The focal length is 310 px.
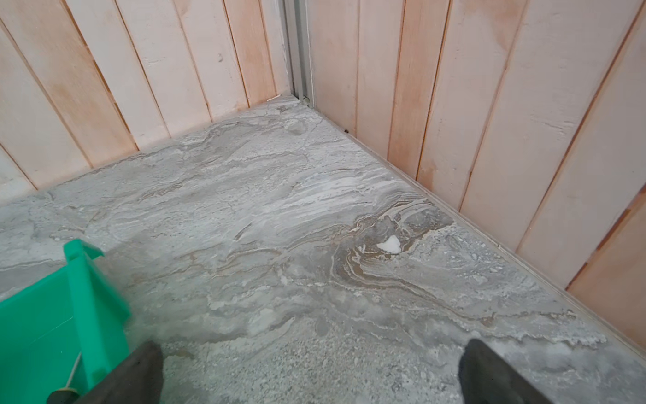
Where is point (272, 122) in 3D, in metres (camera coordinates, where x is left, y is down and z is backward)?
(0.083, -0.121, -0.492)

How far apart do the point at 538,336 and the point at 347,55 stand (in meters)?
0.344

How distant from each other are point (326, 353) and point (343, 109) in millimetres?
325

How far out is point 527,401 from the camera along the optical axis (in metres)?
0.072

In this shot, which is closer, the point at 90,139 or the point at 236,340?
the point at 236,340

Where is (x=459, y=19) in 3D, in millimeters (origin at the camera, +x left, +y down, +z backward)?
(-118, -149, -263)

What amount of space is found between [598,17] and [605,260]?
0.170m

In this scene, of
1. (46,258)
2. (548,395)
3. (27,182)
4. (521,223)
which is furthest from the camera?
(27,182)

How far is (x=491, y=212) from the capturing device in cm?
32.4

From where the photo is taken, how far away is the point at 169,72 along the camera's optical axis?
0.417 meters

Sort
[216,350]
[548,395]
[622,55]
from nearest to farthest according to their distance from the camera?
[622,55] → [548,395] → [216,350]

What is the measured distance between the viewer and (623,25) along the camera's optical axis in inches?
7.24

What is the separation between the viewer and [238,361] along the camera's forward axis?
0.241 m

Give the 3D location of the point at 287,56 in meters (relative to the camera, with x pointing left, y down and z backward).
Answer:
(0.059, -0.219, -0.485)

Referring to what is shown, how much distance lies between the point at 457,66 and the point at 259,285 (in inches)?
10.34

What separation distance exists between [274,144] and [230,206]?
0.412ft

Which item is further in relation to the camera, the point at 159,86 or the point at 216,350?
the point at 159,86

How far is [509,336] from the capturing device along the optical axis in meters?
0.238

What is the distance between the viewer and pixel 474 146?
0.306 meters

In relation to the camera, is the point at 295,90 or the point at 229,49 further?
the point at 295,90

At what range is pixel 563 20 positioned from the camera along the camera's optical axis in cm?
20.6

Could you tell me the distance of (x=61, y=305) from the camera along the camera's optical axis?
25.5cm

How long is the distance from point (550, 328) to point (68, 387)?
0.360 metres
